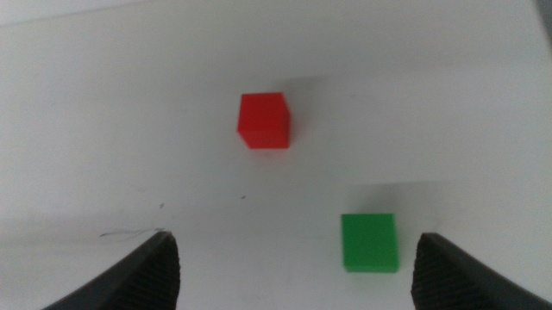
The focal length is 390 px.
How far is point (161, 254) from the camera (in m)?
0.10
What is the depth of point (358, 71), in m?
0.48
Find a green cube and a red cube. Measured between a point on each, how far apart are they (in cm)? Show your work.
Green cube: pixel (369, 243), depth ~ 35.2 cm
Red cube: pixel (264, 120), depth ~ 43.1 cm
Offset in the image plane ~ 15.2 cm
Depth offset = 43.1 - 35.2 = 7.9 cm
Total distance = sqrt(offset in the image plane**2 + depth offset**2) = sqrt(15.2**2 + 7.9**2) = 17.1 cm
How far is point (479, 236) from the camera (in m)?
0.38
